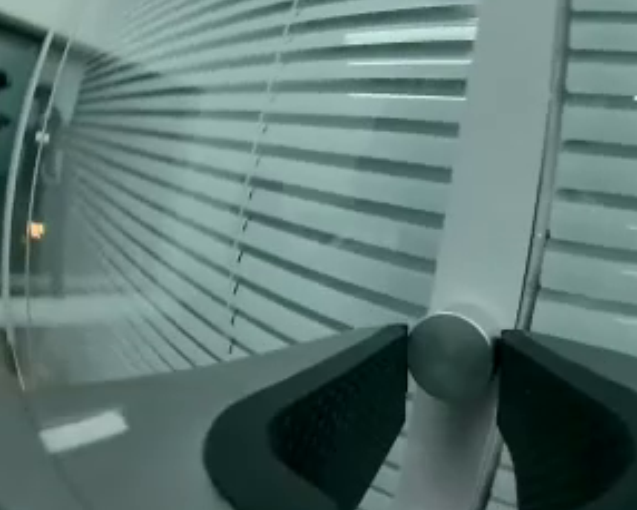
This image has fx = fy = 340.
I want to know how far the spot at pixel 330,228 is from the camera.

Around 189 millimetres

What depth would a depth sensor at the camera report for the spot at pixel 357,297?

Around 177 millimetres

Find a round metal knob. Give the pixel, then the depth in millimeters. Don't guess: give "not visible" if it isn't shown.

442,359, 115 millimetres

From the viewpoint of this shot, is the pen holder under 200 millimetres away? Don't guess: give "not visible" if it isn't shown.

not visible

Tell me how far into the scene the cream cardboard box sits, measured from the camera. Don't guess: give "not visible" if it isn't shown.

not visible

